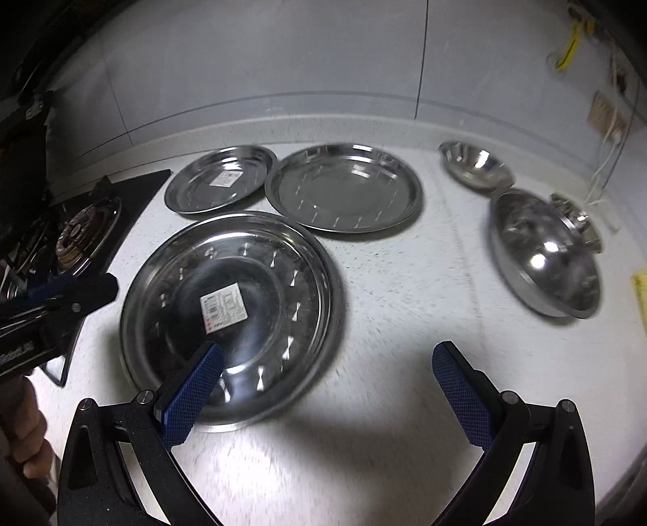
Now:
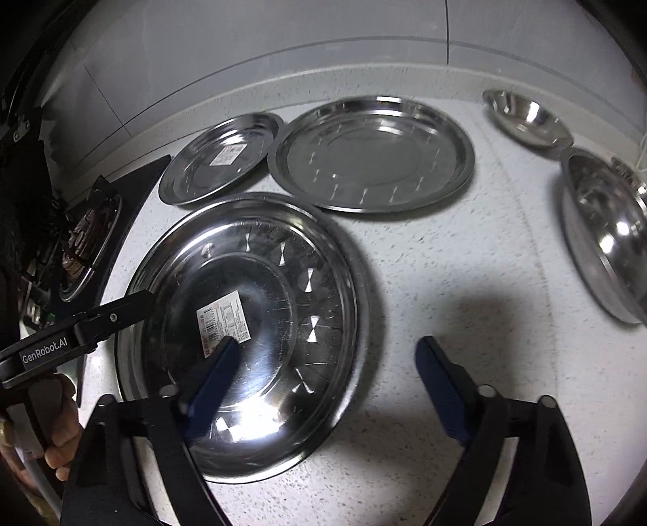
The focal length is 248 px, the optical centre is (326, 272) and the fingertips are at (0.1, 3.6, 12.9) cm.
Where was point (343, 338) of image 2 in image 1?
[319, 317]
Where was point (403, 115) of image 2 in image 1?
[372, 161]
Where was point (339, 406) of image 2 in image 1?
[311, 370]
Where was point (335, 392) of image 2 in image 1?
[310, 357]
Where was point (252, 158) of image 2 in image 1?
[248, 185]
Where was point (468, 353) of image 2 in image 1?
[410, 331]
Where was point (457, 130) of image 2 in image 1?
[412, 175]
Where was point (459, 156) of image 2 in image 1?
[411, 196]
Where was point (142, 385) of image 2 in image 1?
[144, 357]
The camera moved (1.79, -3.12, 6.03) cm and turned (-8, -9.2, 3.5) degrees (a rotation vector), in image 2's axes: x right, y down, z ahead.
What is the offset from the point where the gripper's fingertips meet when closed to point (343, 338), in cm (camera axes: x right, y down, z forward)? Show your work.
Match in image 1: (319, 317)
Lens distortion: small
Without the rotation = (319, 317) rotated by (8, 9.2, -3.5) degrees = (361, 281)
Disparity in y = 281 - 338 = -57 px
Pixels from centre = 281 - 272 = 9 px
Depth = (focal length · move down - pixels from centre · move ahead) / disparity = (248 · (-3.12) - 9 · 6.03) / (-57) = (-773.76 - 54.27) / (-57) = -828.03 / (-57) = 14.5 cm
Right of the camera ≈ 1.1 cm
Down from the camera ≈ 4.0 cm
From the fingertips = (right, down, depth) - fingertips = (1.1, 4.0, 14.5) - (0.1, 3.6, 12.9) = (1.0, 0.4, 1.6) cm
If I closed now, would that point be between the fingertips? maybe
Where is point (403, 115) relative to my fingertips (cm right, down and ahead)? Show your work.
Match in image 1: (372, 161)
Lens distortion: too large to triangulate
Estimated depth ≈ 22.9 cm
Right of the camera ≈ 8.8 cm
Down from the camera ≈ -17.8 cm
From the fingertips = (right, down, depth) - fingertips = (8.8, -17.8, 22.9) - (0.1, 3.6, 12.9) = (8.7, -21.4, 10.0) cm
If I closed now, would that point be between the fingertips? no
